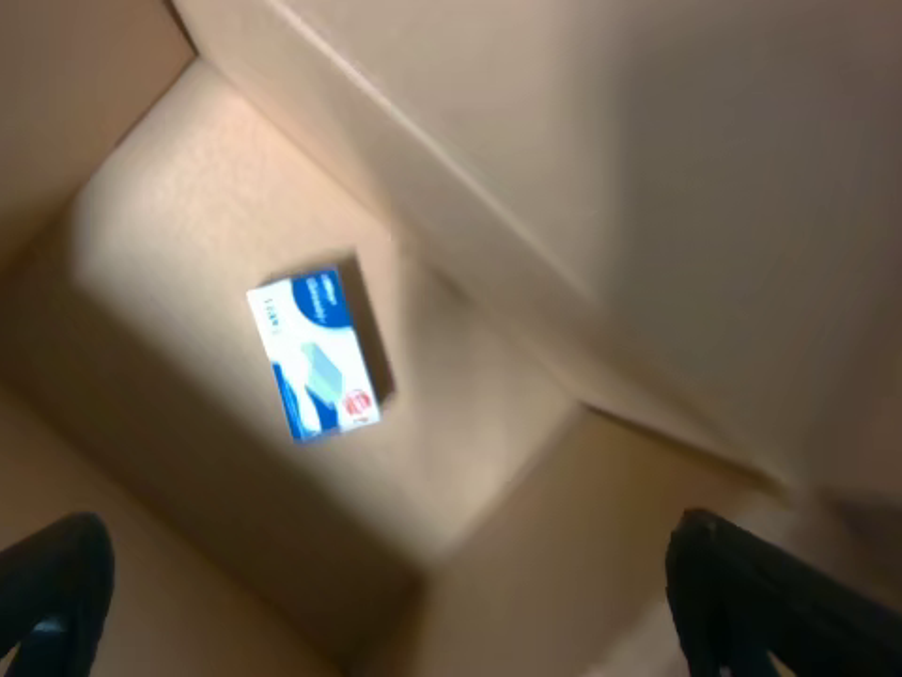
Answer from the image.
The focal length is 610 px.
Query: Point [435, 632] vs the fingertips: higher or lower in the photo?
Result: Point [435, 632] is lower in the photo.
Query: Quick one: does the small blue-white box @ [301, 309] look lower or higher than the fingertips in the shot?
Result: In the shot, the small blue-white box @ [301, 309] appears higher than the fingertips.
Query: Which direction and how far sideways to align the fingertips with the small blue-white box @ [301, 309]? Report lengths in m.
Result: Roughly 0.029m left for the small blue-white box @ [301, 309].
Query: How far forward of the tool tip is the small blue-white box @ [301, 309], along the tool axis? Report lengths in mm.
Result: About 117mm, forward only.
